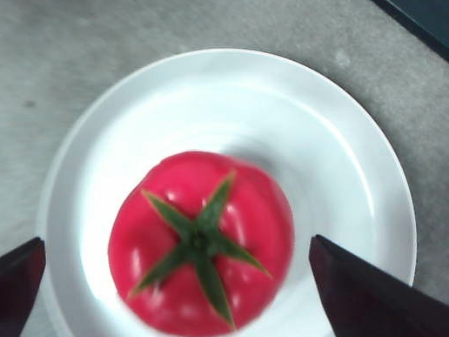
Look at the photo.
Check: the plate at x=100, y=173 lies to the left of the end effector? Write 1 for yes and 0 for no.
1
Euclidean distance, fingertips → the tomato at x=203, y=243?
2.6 centimeters in a straight line.
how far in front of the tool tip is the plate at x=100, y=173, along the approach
Around 10.5 centimeters forward.
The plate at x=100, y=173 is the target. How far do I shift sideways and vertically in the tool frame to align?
Shift 4.6 centimeters left and 2.1 centimeters down.
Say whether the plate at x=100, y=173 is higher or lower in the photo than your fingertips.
The plate at x=100, y=173 is higher in the photo.
